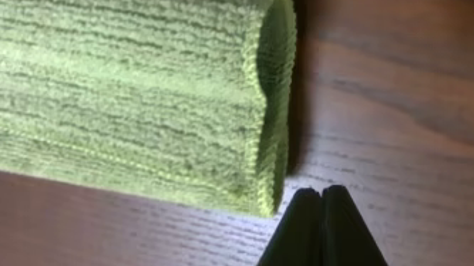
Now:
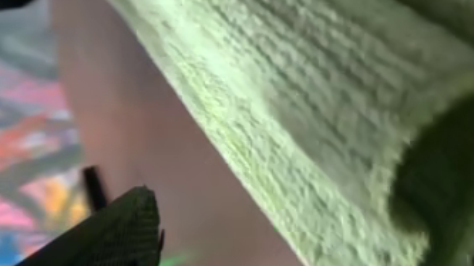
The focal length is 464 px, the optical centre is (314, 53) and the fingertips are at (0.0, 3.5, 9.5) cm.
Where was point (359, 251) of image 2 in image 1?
[219, 141]
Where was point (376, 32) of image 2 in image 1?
out of view
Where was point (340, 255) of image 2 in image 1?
[206, 154]
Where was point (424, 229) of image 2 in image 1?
[264, 96]
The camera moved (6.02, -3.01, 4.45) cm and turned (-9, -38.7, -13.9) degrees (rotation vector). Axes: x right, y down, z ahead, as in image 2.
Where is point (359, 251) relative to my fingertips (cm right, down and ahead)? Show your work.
In image 1: (219, 141)
Lens distortion: small
Corrected for the turn = (219, 141) rotated by (9, 38.7, 13.9) degrees = (536, 83)
Disparity in x = 536 - 359 = 177 px
Pixels from centre = 536 - 314 = 222 px
Depth = (focal length · move right - pixels from centre · move ahead) / disparity = (464 · 6.02 - 222 · 4.45) / 177 = (2793.28 - 987.9) / 177 = 1805.38 / 177 = 10.2 cm
Right of the camera = (x - centre x) · depth / focal length = (359 - 314) · 10.2 / 464 = 1.0 cm
Down from the camera = (y - centre y) · depth / focal length = (251 - 53) · 10.2 / 464 = 4.4 cm
Offset = (right, down, depth) - fingertips = (1.0, 4.4, 10.2) - (0.0, 3.5, 9.5) = (1.0, 0.9, 0.7) cm
Would closing now pinch that exact spot? maybe
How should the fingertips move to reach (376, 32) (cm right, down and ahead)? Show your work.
In image 1: out of view, so can't triangulate
Estimated depth ≈ 8.0 cm
Right of the camera = (x - centre x) · depth / focal length = (376 - 314) · 8.0 / 464 = 1.1 cm
Down from the camera = (y - centre y) · depth / focal length = (32 - 53) · 8.0 / 464 = -0.4 cm
Offset = (right, down, depth) - fingertips = (1.1, -0.4, 8.0) - (0.0, 3.5, 9.5) = (1.1, -3.9, -1.5) cm
Would closing now pinch that exact spot? no
